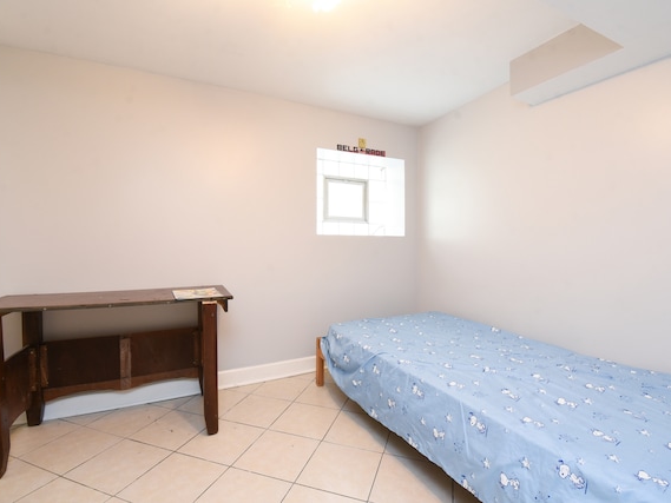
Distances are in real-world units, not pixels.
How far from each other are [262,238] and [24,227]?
1541 millimetres

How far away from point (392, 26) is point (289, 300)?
2.15m

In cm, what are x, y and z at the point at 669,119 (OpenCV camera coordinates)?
(176, -70, 163)

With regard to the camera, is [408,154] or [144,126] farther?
[408,154]

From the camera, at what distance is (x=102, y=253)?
7.42ft

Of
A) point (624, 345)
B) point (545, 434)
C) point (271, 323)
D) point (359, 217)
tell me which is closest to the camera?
point (545, 434)

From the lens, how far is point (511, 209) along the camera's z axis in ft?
8.00

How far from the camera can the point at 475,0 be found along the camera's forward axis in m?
1.62

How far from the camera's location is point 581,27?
5.72ft

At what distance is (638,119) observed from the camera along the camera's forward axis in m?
1.73

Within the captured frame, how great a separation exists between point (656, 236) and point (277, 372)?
275cm

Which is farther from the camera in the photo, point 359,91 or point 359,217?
point 359,217

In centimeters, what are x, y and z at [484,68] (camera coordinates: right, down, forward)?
(107, -132, 225)

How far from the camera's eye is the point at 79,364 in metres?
2.14

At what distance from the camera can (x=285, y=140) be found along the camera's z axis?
9.08 feet

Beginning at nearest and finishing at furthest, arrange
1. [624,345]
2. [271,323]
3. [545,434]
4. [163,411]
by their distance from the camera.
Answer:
[545,434] < [624,345] < [163,411] < [271,323]

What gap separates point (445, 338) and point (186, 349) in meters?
1.91

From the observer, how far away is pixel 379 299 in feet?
10.6

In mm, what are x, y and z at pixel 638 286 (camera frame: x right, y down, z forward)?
(1708, 199, 1745)

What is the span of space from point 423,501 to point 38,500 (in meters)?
1.75

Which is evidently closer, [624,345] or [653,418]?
[653,418]

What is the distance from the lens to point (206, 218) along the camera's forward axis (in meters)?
2.53

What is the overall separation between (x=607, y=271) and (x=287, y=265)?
2275 mm
